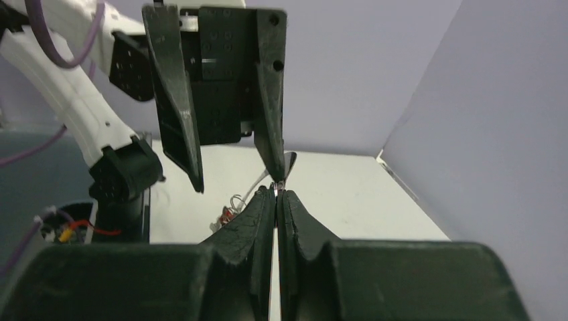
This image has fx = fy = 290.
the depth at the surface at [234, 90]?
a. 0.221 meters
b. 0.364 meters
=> a. 0.221 meters
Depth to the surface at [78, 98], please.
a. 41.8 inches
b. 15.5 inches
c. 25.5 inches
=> b. 15.5 inches
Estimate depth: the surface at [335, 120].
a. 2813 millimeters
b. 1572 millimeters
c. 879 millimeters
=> c. 879 millimeters
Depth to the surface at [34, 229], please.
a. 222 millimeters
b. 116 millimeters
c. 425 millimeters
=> c. 425 millimeters
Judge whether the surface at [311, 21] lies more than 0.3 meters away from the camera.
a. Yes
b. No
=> a. Yes
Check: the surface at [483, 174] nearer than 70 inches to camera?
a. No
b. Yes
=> b. Yes
